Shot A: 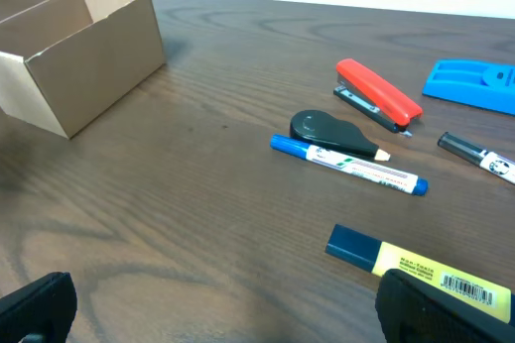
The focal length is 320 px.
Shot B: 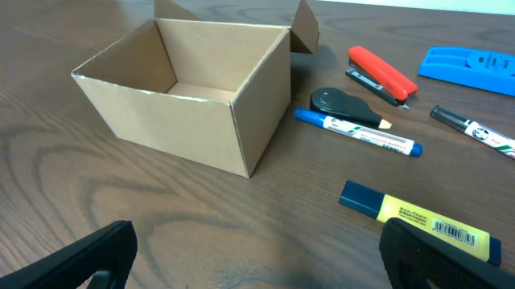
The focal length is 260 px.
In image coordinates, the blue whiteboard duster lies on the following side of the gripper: right.
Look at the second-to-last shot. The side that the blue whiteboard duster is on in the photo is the right.
